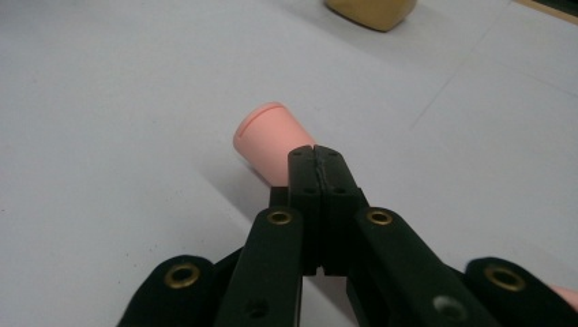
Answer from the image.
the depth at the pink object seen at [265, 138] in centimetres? 13.2 centimeters.
